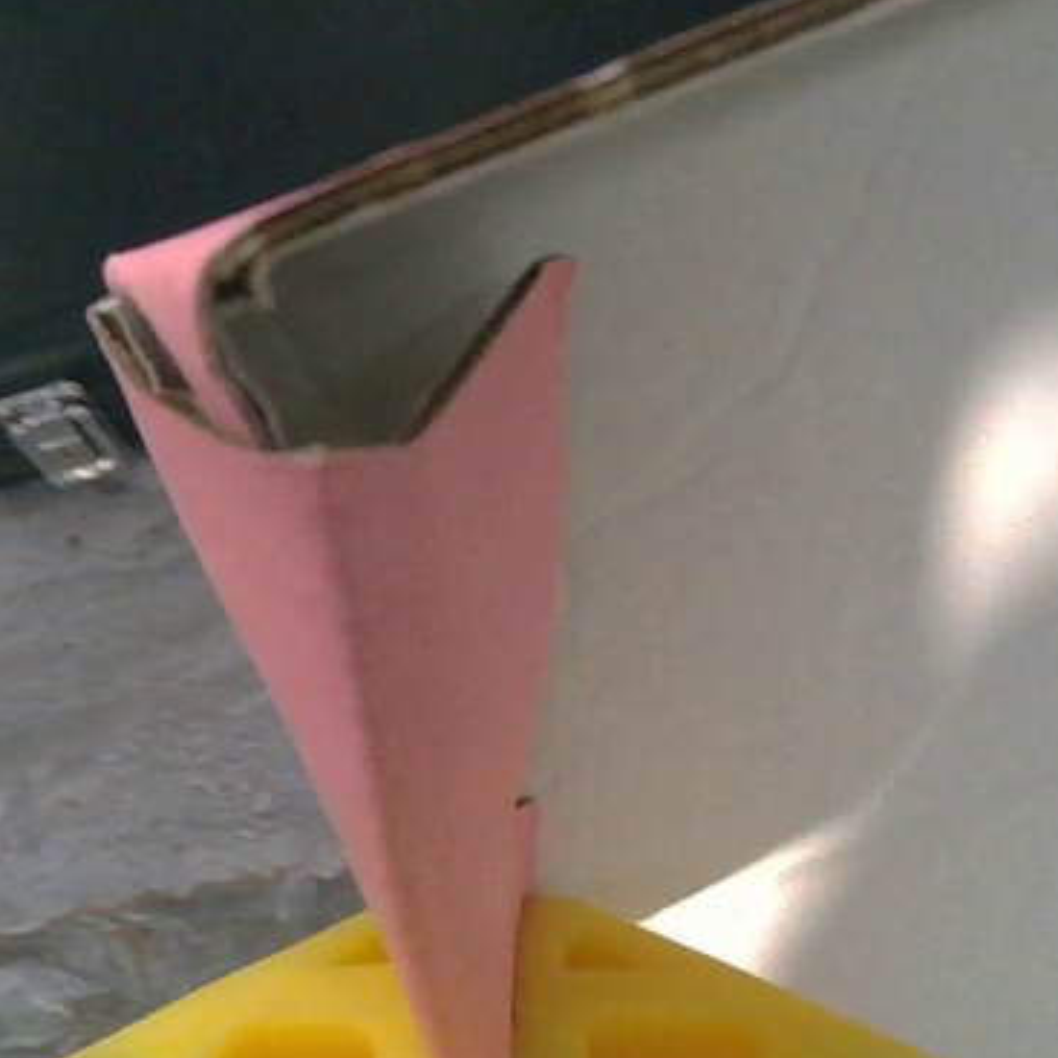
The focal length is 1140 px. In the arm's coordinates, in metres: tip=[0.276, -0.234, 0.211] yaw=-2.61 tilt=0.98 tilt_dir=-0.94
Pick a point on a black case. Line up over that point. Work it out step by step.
Black case: at (113, 76)
Spot straight below the gripper: (485, 966)
Offset right in the image: about -0.136 m
Offset up in the image: about 0.289 m
Image right, in the arm's axes = (cos(yaw), sin(yaw)) = (cos(-2.61), sin(-2.61)) = (-0.862, -0.507)
Image up, in the arm's axes = (-sin(yaw), cos(yaw)) = (0.507, -0.862)
Move = offset right * image right + offset up * image up = -0.136 * (-0.862, -0.507) + 0.289 * (0.507, -0.862) = (0.264, -0.180) m
Goal = tip + move = (0.276, -0.234) + (0.264, -0.180) = (0.540, -0.414) m
Length of the move = sqrt(0.264^2 + (-0.180)^2) = 0.320 m
Already lined up (within 0.02 m)? 0.320 >= 0.02, so no
